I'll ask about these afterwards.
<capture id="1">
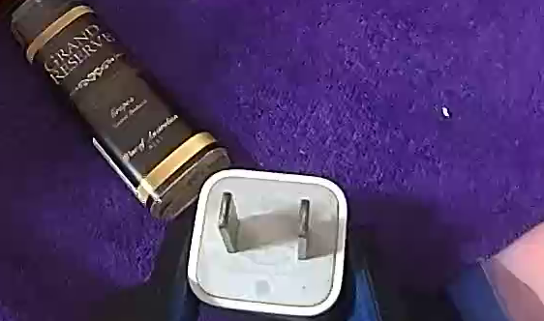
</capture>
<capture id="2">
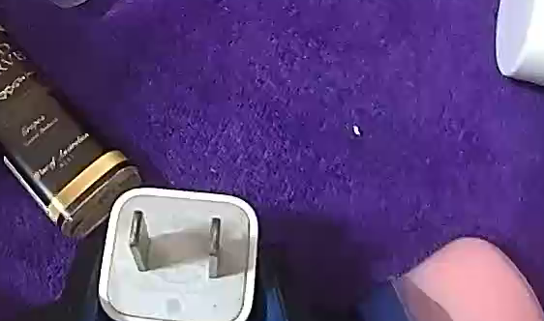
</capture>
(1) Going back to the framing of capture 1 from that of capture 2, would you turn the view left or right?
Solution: left
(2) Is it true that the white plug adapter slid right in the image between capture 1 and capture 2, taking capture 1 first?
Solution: no
